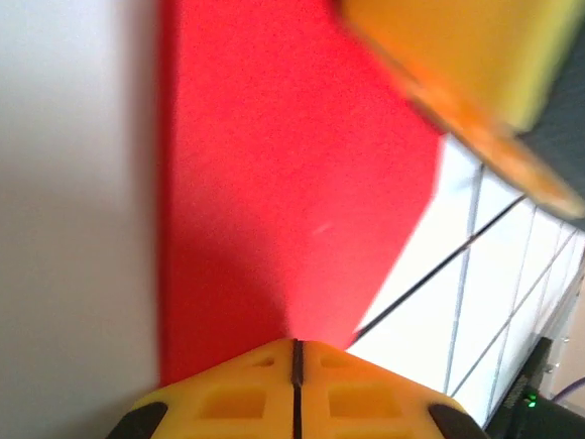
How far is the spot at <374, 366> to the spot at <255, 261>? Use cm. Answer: roughly 3.1 cm
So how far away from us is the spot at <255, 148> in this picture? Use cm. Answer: roughly 7.2 cm
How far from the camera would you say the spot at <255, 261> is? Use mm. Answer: roughly 80 mm
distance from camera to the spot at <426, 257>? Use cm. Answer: roughly 14.2 cm
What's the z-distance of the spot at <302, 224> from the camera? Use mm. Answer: roughly 87 mm
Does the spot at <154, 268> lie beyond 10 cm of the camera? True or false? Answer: false
